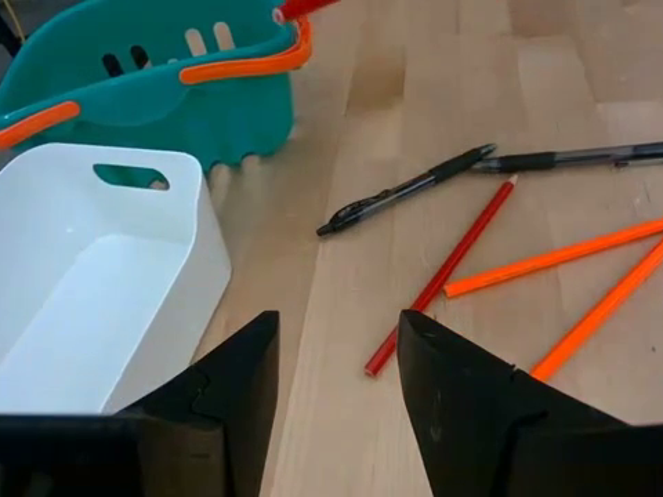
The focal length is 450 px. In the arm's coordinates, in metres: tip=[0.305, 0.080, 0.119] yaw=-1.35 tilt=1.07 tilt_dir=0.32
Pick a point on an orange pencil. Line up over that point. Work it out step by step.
Orange pencil: pixel (583, 330)
Going straight down, the gripper lands at: (376, 474)
Error right in the picture ≈ 0.113 m
Error up in the picture ≈ 0.061 m
Picture right, in the arm's axes = (cos(yaw), sin(yaw)) = (cos(-1.35), sin(-1.35)) = (0.219, -0.976)
Picture up, in the arm's axes = (-sin(yaw), cos(yaw)) = (0.976, 0.219)
Move = error right · picture right + error up · picture up = 0.113 · (0.219, -0.976) + 0.061 · (0.976, 0.219) = (0.084, -0.097) m
Goal = tip + move = (0.305, 0.080) + (0.084, -0.097) = (0.389, -0.017) m
Distance to move = √(0.084² + (-0.097)²) = 0.128 m
Lined up before the move (within 0.02 m)? 0.128 ≥ 0.02, so no
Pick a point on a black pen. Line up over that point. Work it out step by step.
Black pen: pixel (366, 207)
Going straight down, the gripper lands at: (376, 474)
Error right in the picture ≈ 0.013 m, ignoring height (the point only appears left of the landing spot because of the viewpoint)
Error up in the picture ≈ 0.162 m
Picture right, in the arm's axes = (cos(yaw), sin(yaw)) = (cos(-1.35), sin(-1.35)) = (0.219, -0.976)
Picture up, in the arm's axes = (-sin(yaw), cos(yaw)) = (0.976, 0.219)
Move = error right · picture right + error up · picture up = 0.013 · (0.219, -0.976) + 0.162 · (0.976, 0.219) = (0.161, 0.023) m
Goal = tip + move = (0.305, 0.080) + (0.161, 0.023) = (0.466, 0.103) m
Distance to move = √(0.161² + 0.023²) = 0.163 m
Lined up before the move (within 0.02 m)? 0.163 ≥ 0.02, so no
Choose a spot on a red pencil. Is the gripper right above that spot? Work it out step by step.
Red pencil: pixel (375, 365)
Going straight down, the gripper lands at: (376, 474)
Error right in the picture ≈ 0.006 m
Error up in the picture ≈ 0.052 m
Picture right, in the arm's axes = (cos(yaw), sin(yaw)) = (cos(-1.35), sin(-1.35)) = (0.219, -0.976)
Picture up, in the arm's axes = (-sin(yaw), cos(yaw)) = (0.976, 0.219)
Move = error right · picture right + error up · picture up = 0.006 · (0.219, -0.976) + 0.052 · (0.976, 0.219) = (0.052, 0.006) m
Goal = tip + move = (0.305, 0.080) + (0.052, 0.006) = (0.357, 0.086) m
Distance to move = √(0.052² + 0.006²) = 0.052 m
Lined up (within 0.02 m)? 0.052 ≥ 0.02, so no
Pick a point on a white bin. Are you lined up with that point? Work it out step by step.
White bin: pixel (40, 316)
Going straight down, the gripper lands at: (376, 474)
Error right in the picture ≈ -0.209 m
Error up in the picture ≈ 0.104 m
Picture right, in the arm's axes = (cos(yaw), sin(yaw)) = (cos(-1.35), sin(-1.35)) = (0.219, -0.976)
Picture up, in the arm's axes = (-sin(yaw), cos(yaw)) = (0.976, 0.219)
Move = error right · picture right + error up · picture up = -0.209 · (0.219, -0.976) + 0.104 · (0.976, 0.219) = (0.056, 0.227) m
Goal = tip + move = (0.305, 0.080) + (0.056, 0.227) = (0.361, 0.307) m
Distance to move = √(0.056² + 0.227²) = 0.234 m
Lined up (within 0.02 m)? 0.234 ≥ 0.02, so no
